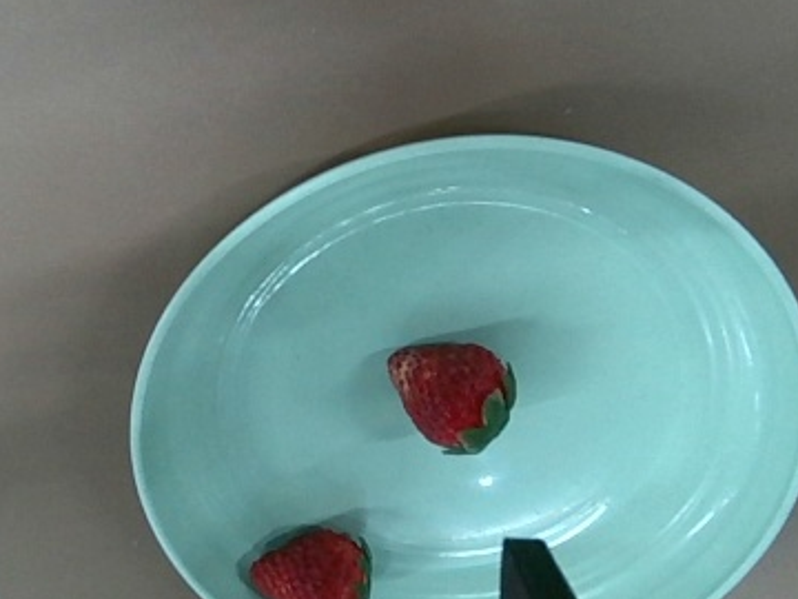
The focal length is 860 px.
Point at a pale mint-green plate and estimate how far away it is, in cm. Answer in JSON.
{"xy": [655, 449], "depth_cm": 27.1}
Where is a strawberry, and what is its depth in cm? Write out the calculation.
Position in the image: (457, 387)
Opposite edges: (402, 398), (515, 398)
Size in pixels = 515 − 402 = 113 px
Actual size ≈ 3.2 cm
Depth = focal length × actual size / size in pixels = 860 × 3.2 / 113 = 24.4 cm
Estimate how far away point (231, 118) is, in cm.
23.7
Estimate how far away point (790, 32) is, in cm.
22.4
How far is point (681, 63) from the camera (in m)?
0.228
